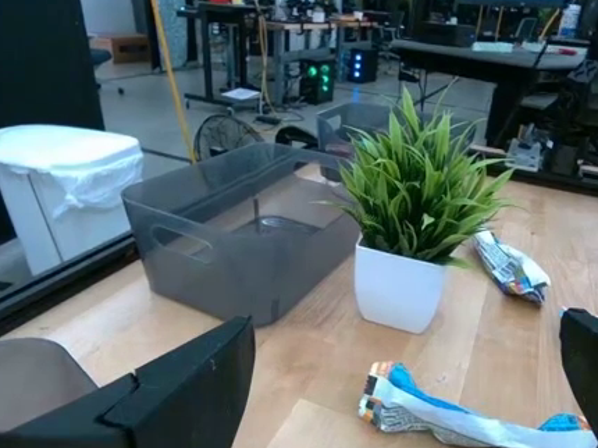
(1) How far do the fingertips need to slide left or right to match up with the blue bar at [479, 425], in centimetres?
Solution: right by 5.1 cm
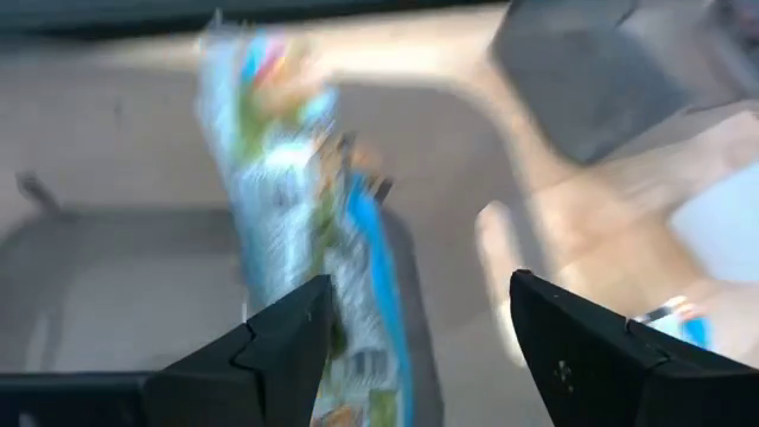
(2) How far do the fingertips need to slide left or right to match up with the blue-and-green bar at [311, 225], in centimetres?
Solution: left by 3.3 cm
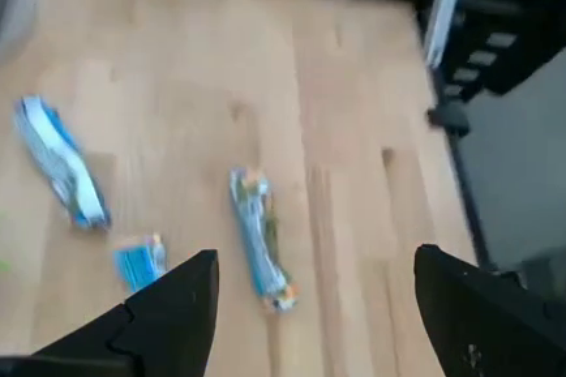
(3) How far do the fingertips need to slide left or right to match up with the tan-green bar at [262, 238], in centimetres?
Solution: left by 2.2 cm
